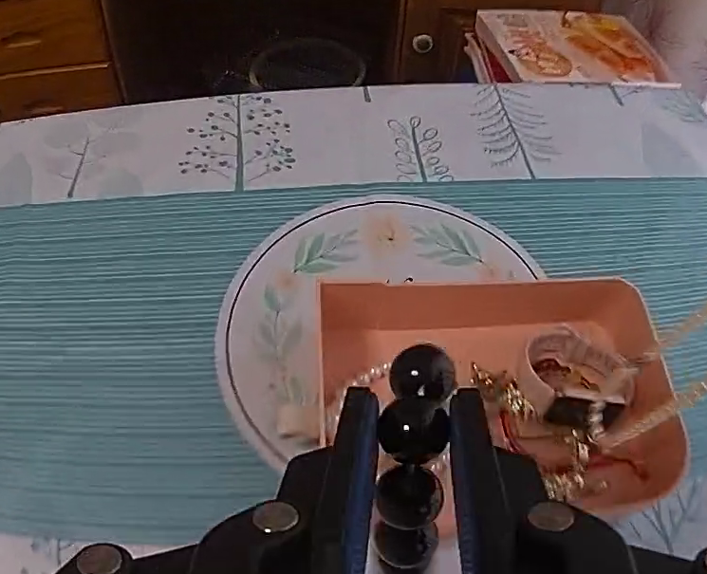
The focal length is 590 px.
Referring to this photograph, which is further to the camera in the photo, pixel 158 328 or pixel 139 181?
pixel 139 181

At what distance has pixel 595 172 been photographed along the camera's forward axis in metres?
0.412

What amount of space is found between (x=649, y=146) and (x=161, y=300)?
0.394 metres

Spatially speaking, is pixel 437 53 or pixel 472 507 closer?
pixel 472 507

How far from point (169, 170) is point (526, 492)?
370mm

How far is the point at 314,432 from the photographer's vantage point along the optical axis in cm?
26.9

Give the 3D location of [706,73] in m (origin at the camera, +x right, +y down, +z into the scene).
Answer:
(0.507, -0.306, 0.691)

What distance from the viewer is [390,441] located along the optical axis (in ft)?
0.401

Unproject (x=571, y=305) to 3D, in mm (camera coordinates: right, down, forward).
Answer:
(124, 11, 318)

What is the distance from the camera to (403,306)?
31.0cm

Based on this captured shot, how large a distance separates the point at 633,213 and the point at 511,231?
10.1 cm

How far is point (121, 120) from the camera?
430 millimetres

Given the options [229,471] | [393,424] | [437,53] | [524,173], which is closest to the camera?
[393,424]

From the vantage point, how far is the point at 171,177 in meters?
0.396

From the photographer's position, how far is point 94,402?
30.3cm

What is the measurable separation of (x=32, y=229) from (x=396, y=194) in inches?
10.25

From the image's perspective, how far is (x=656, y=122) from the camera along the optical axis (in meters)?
0.451
